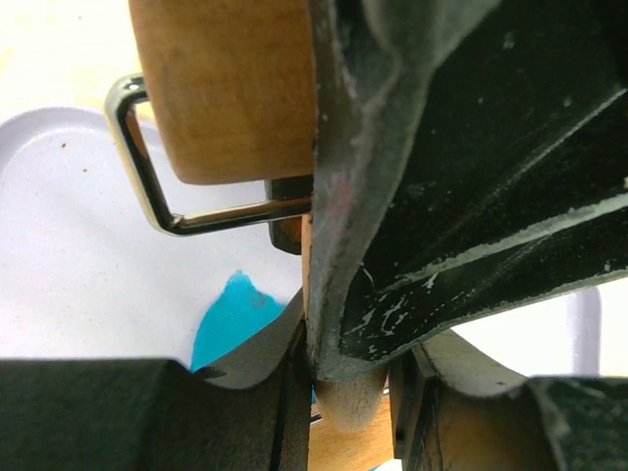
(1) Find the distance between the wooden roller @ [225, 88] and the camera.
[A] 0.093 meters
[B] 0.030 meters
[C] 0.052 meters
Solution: C
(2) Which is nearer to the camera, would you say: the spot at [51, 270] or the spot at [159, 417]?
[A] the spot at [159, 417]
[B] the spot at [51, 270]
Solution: A
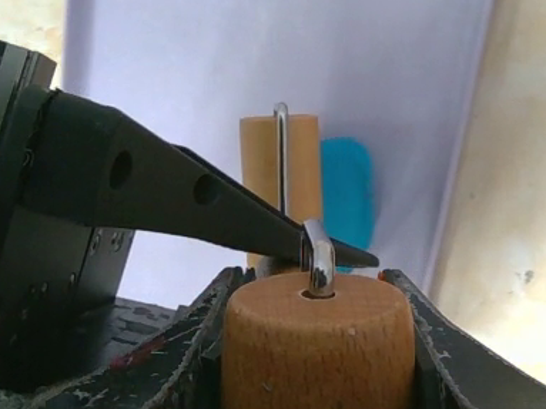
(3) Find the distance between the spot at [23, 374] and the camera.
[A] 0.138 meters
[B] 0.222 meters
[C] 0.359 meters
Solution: A
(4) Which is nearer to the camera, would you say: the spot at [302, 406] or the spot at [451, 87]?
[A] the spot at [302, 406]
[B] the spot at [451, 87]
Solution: A
